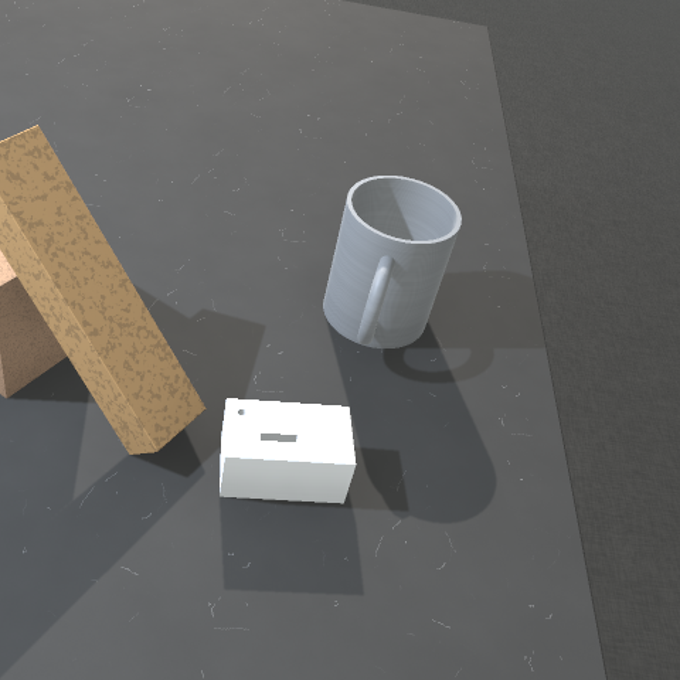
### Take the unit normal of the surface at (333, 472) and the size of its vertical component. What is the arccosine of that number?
Approximately 90 deg.

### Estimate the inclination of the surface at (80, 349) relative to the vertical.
Approximately 0 deg.

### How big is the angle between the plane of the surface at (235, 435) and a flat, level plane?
Approximately 0 deg.

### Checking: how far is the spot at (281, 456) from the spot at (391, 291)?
Approximately 15 cm.

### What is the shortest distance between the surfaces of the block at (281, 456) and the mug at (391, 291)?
Approximately 6 cm.

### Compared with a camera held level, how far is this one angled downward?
Approximately 42 deg.

